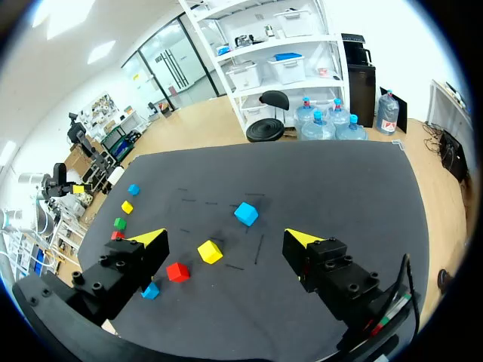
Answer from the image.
What would you say the width of the blue cube near (247, 214) is? (in millimeters)
Answer: 41 millimeters.
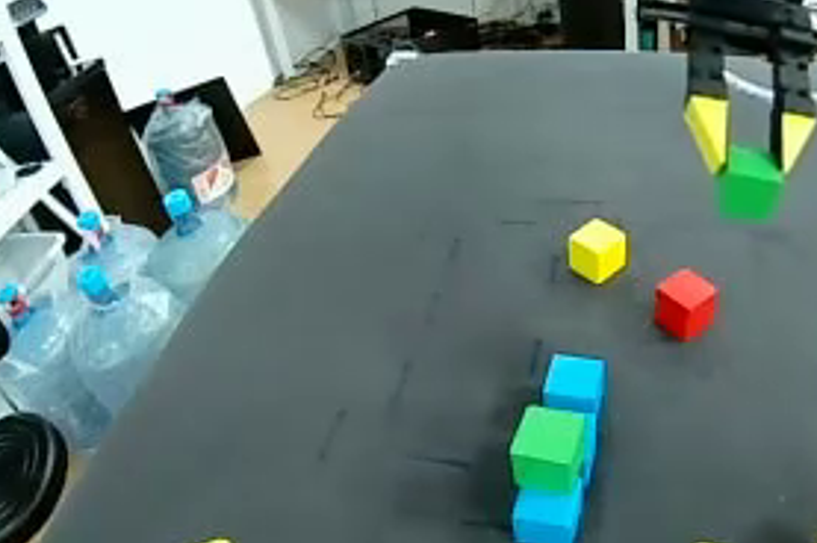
What would you say the width of the green cube near (553, 438) is? (in millimeters)
Answer: 35 millimeters.
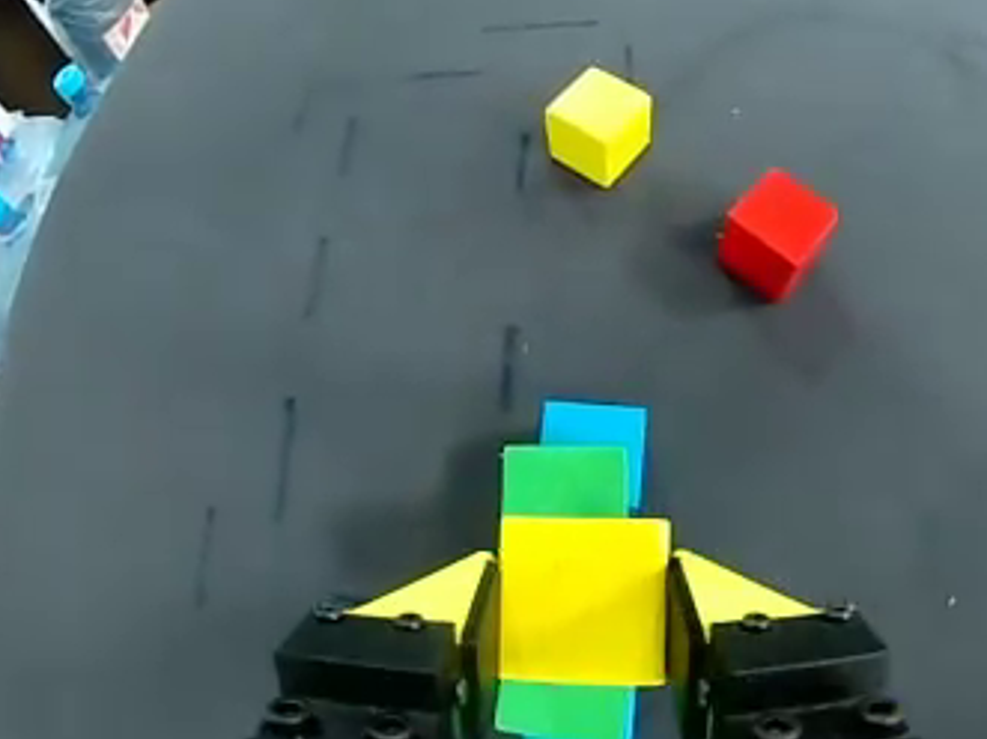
What would you say the width of the red cube near (773, 236) is? (in millimeters)
Answer: 33 millimeters.
